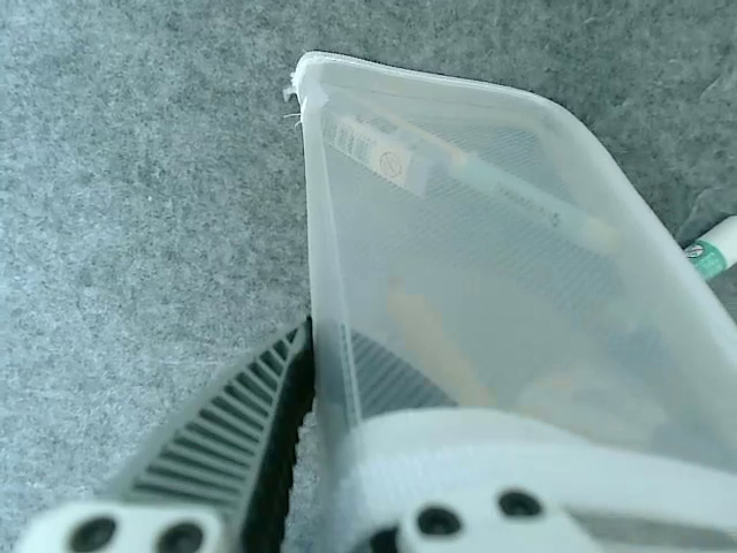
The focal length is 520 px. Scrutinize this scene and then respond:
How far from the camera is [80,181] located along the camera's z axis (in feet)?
0.823

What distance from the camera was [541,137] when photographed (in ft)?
0.706

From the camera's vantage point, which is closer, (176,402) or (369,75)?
(369,75)

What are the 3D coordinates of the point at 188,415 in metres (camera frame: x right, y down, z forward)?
(-0.028, 0.021, 0.082)

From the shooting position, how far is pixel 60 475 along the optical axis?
26.5cm

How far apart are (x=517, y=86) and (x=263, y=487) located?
0.244 metres

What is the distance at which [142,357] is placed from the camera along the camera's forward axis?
26.2 cm

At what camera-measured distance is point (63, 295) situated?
255 mm

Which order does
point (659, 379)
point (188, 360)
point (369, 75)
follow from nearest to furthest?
point (659, 379) < point (369, 75) < point (188, 360)

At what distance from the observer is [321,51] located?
0.844 feet

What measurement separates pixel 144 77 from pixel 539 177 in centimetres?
18.9

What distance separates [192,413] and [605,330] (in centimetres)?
14.3

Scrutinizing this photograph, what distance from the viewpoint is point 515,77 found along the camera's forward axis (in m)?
0.262

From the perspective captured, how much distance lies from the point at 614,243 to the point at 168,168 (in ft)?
0.666

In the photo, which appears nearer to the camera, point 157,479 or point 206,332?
point 157,479

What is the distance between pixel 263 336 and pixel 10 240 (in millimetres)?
128

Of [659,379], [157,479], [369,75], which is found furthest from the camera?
[369,75]

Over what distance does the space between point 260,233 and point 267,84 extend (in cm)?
7.3

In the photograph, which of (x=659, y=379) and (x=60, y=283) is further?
(x=60, y=283)

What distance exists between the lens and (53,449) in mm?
263

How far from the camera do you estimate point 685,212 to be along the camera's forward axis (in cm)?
27.6

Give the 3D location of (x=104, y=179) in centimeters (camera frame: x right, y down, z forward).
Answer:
(-12.8, -4.8, 25.2)

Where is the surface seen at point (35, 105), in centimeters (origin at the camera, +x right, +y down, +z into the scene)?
(-15.8, -8.2, 24.6)
